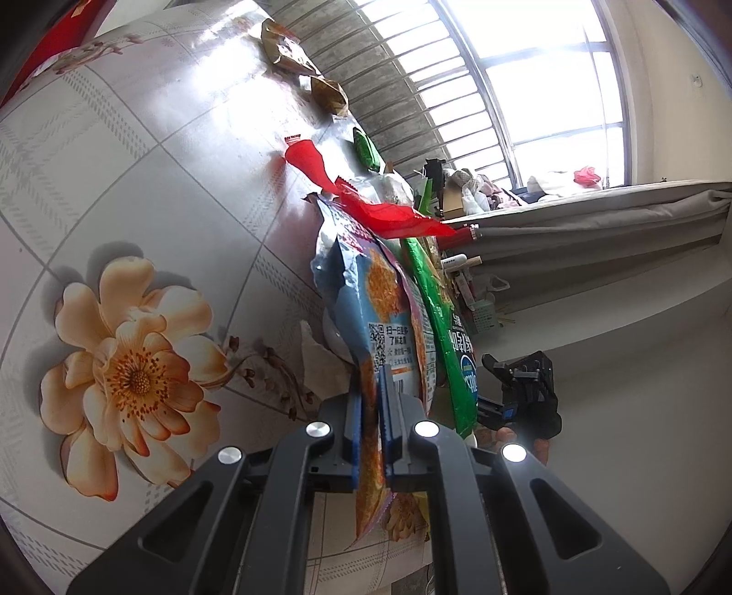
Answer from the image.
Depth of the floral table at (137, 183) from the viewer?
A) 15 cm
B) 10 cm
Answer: B) 10 cm
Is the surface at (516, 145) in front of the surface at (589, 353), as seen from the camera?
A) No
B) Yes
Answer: A) No
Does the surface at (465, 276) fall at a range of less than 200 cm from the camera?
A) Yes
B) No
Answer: A) Yes
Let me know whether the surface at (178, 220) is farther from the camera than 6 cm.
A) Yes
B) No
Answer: A) Yes
